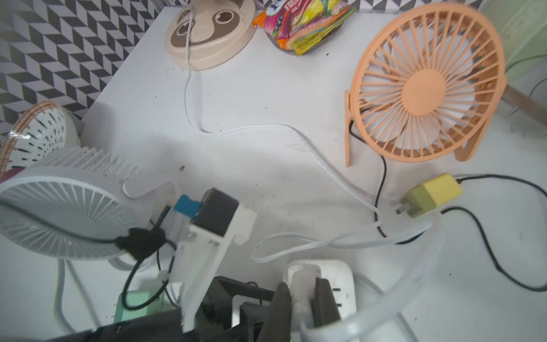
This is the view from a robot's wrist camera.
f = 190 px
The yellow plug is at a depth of 193 mm.
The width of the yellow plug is 27 mm.
